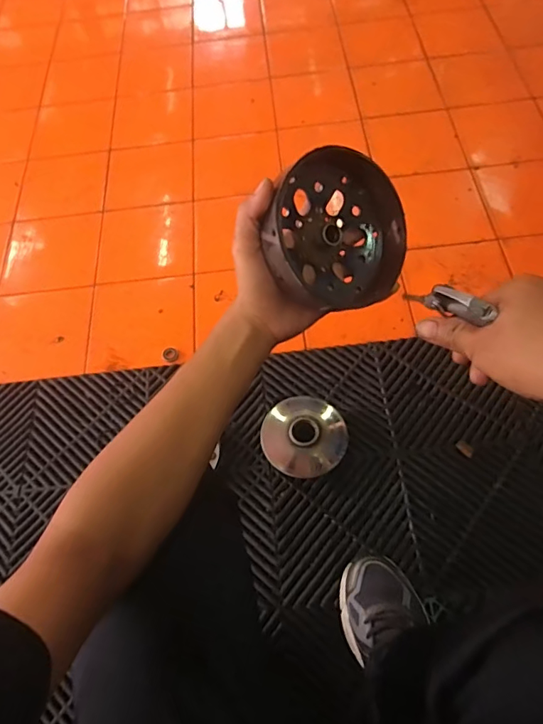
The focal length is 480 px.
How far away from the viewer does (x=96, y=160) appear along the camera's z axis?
1096 millimetres

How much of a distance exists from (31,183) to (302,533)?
3.105ft

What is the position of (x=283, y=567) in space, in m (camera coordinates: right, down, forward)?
(0.017, 0.296, 0.690)

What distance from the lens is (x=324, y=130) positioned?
3.526 ft

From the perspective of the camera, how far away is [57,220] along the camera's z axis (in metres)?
1.02

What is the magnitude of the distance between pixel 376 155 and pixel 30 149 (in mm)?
791

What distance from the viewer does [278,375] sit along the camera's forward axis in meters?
0.83

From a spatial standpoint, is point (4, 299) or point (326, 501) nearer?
point (326, 501)

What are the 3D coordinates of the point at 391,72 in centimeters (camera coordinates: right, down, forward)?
(28.9, -69.7, 115.9)

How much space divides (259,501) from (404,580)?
23.2cm

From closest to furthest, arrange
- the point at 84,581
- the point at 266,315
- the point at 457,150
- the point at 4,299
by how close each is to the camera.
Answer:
the point at 84,581
the point at 266,315
the point at 4,299
the point at 457,150

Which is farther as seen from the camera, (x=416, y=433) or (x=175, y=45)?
(x=175, y=45)

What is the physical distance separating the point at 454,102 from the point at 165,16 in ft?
2.68

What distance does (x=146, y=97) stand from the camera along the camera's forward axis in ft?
3.88

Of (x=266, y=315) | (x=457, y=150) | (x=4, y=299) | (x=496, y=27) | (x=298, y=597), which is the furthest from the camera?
(x=496, y=27)

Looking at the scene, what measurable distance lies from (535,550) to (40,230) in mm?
1065

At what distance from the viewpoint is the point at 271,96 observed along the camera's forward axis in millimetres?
1139

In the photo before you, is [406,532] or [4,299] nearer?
[406,532]

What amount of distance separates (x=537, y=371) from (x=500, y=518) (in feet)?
1.74

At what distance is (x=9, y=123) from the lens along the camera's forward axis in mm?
1154

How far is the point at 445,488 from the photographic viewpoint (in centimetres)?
73.1

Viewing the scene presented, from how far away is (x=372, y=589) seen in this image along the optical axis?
2.032 feet

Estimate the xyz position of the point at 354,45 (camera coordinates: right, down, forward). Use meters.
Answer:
(0.207, -0.792, 1.204)
